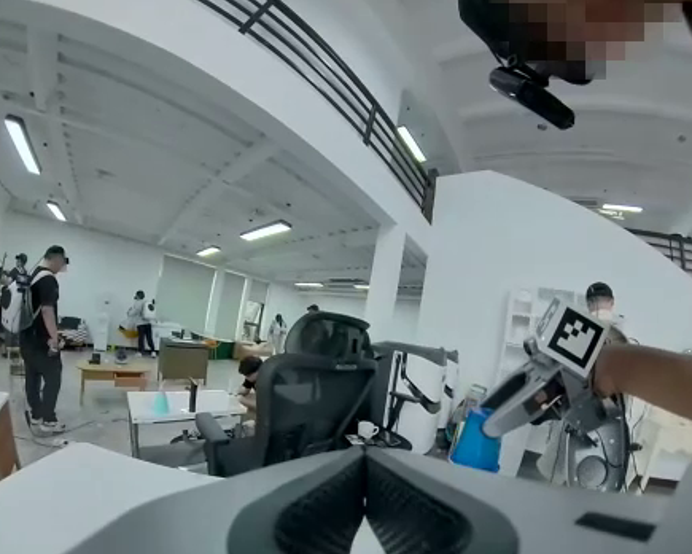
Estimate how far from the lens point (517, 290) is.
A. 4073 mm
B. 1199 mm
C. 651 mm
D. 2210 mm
D
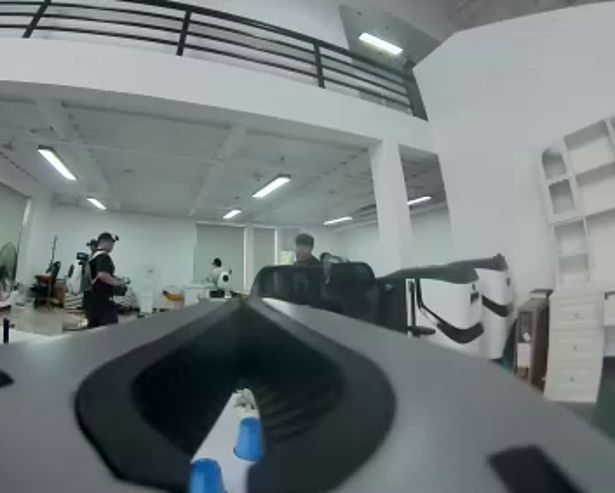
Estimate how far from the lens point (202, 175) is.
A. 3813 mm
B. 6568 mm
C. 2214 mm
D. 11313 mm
A
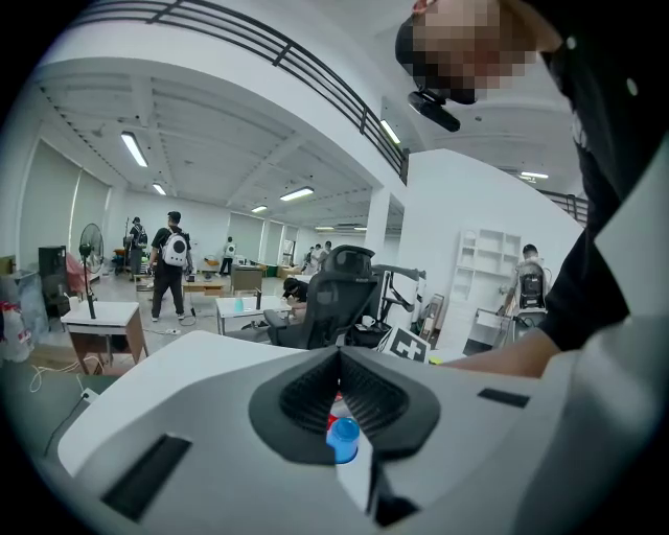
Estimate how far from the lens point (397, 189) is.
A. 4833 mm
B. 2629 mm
B
